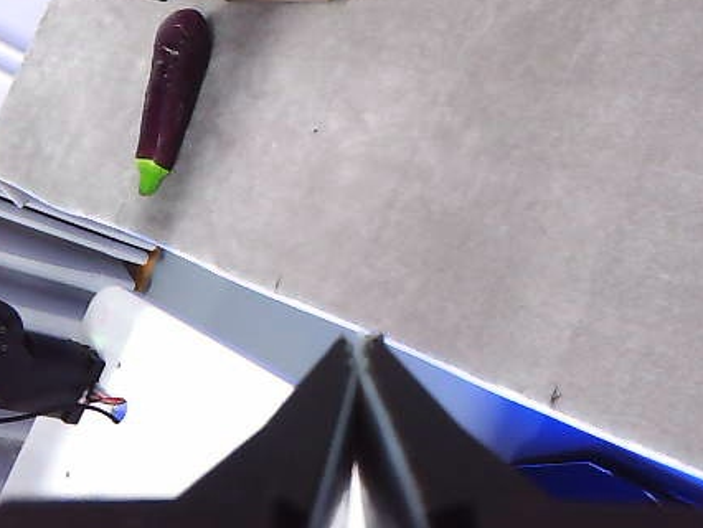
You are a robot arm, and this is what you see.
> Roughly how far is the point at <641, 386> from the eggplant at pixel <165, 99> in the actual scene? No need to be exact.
about 451 millimetres
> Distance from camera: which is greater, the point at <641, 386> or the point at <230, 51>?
the point at <230, 51>
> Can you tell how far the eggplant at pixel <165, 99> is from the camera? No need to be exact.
about 635 millimetres
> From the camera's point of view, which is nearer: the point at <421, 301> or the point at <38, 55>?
the point at <421, 301>
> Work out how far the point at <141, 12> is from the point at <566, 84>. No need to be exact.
about 502 millimetres
